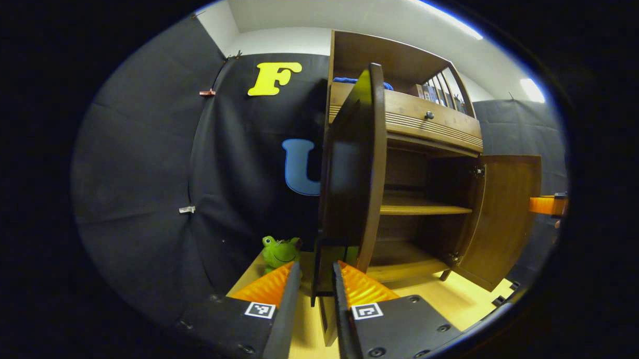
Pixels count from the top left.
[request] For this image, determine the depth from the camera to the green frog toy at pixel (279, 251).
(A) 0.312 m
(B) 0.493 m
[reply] B
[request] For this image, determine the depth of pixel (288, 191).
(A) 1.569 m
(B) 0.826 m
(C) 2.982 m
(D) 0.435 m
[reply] B
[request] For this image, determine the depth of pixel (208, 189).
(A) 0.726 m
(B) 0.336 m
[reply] A
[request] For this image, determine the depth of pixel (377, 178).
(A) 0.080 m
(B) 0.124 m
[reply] B
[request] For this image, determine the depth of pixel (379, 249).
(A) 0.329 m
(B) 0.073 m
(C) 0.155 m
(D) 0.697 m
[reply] D
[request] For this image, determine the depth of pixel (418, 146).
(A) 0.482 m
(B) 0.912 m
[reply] A
